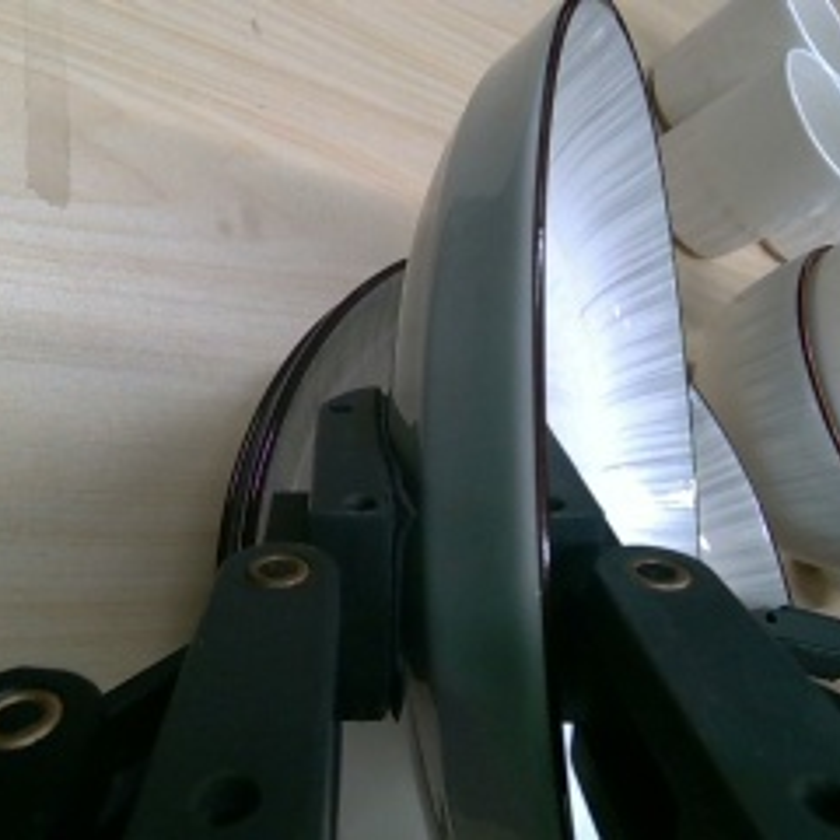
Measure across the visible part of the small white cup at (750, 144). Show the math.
Physical span ≈ 5.8 cm
Endpoints: (726, 95), (790, 223)
Span in the image = √((790 − 726)² + (223 − 95)²) = 143 px
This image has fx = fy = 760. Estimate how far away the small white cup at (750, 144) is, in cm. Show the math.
Distance from the camera = focal length × physical span / span in the image = 760 × 5.8 / 143 = 30.8 cm
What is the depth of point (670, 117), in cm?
35.7
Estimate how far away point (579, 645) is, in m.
0.077
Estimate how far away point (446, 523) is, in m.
0.078
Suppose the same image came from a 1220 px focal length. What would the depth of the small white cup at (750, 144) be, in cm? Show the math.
Distance from the camera = focal length × physical span / span in the image = 1220 × 5.8 / 143 = 49.5 cm
